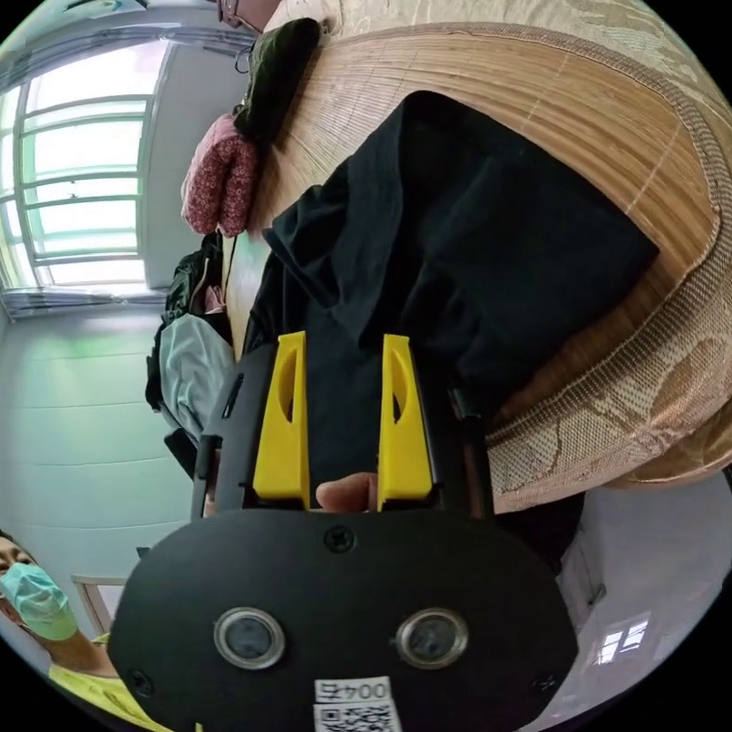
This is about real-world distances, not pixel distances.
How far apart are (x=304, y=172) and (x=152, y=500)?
247.4cm

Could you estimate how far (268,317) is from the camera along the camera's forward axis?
1.171 ft

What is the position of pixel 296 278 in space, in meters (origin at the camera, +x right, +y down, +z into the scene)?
(-0.075, -0.095, 0.256)

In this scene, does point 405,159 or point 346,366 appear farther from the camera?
point 346,366

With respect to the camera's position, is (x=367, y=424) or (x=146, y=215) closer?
(x=367, y=424)

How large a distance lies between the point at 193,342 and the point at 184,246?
184.2 cm

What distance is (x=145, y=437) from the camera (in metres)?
1.650

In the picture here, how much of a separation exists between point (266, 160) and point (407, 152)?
53.5 cm

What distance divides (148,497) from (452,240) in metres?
2.547

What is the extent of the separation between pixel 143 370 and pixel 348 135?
2.750m

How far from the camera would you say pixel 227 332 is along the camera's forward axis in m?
0.785

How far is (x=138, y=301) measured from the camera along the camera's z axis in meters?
1.956

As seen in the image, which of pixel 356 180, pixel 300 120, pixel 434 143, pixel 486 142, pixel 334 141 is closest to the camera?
pixel 486 142

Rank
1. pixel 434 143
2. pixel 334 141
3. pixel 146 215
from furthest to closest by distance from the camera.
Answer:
pixel 146 215 → pixel 334 141 → pixel 434 143

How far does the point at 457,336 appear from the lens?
13.5 centimetres

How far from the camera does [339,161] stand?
0.224 metres

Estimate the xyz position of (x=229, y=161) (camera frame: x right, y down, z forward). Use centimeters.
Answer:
(-30.5, -46.2, 39.9)

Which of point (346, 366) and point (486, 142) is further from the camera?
point (346, 366)

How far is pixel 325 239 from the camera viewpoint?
20.7 cm

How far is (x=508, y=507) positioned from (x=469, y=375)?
88 mm

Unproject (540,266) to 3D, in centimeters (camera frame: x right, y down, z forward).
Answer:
(7.4, -4.0, 8.7)

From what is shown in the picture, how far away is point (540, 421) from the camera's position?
0.108 m

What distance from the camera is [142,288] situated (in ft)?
6.413
